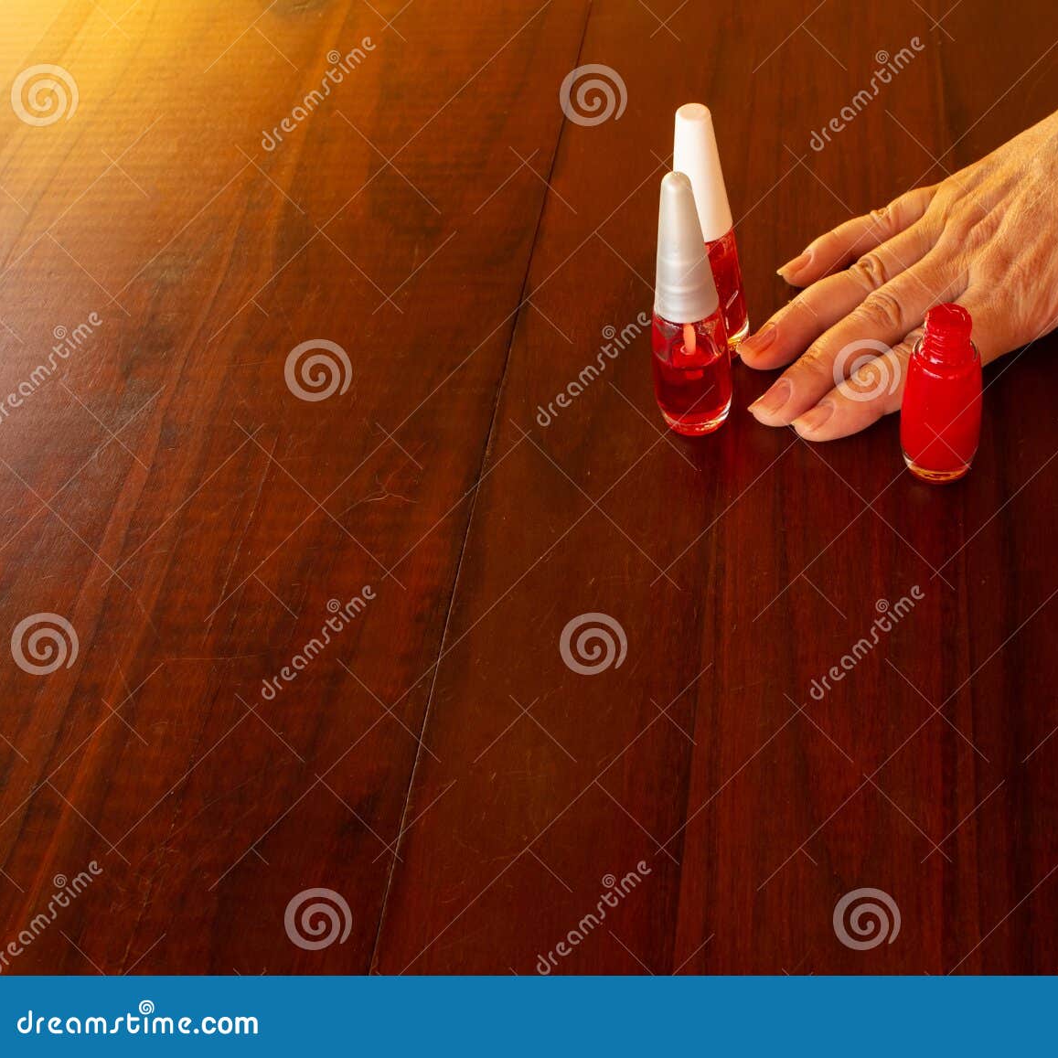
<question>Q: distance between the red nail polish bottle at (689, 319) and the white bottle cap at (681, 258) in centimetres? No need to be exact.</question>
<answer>2 centimetres</answer>
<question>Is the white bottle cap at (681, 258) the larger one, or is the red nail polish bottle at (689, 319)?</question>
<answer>the red nail polish bottle</answer>
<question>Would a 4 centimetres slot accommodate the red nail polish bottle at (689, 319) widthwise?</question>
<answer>yes</answer>
